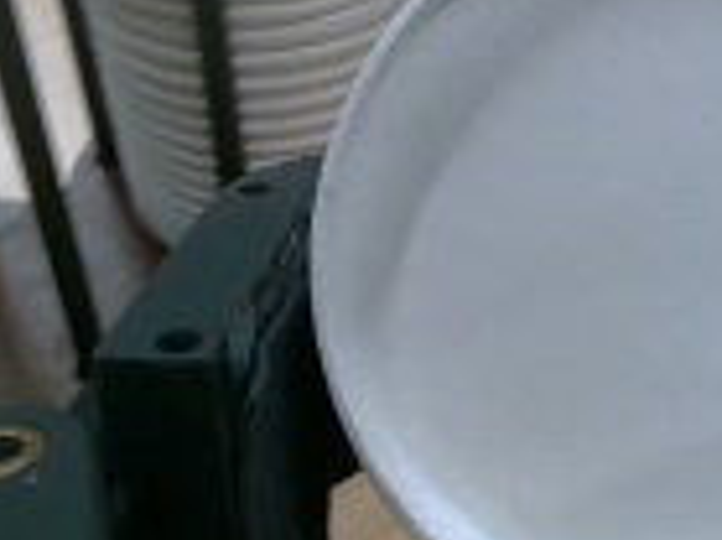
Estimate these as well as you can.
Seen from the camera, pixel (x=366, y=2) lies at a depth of 0.229 metres.
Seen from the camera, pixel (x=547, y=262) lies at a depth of 0.089 metres.
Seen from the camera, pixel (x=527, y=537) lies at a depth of 0.086 metres.
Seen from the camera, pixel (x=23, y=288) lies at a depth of 0.272 metres.
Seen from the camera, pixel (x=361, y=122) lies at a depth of 0.091 metres.
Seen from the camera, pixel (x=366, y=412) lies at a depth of 0.088 metres.
